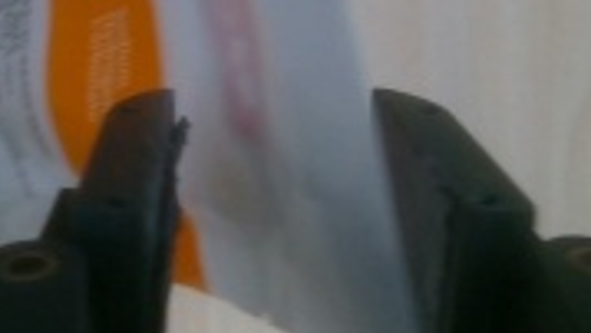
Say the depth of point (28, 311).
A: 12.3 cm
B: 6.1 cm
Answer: B: 6.1 cm
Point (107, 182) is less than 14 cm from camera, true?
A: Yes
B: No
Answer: A: Yes
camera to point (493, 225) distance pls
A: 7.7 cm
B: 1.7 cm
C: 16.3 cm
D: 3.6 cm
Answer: A: 7.7 cm
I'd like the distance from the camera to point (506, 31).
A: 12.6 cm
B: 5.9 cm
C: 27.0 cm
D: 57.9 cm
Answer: C: 27.0 cm
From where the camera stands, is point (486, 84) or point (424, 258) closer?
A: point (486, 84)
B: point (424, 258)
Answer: B: point (424, 258)
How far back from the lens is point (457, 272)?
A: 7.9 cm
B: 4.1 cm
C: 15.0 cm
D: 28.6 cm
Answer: A: 7.9 cm
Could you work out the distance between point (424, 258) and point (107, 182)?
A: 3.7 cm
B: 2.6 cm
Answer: A: 3.7 cm
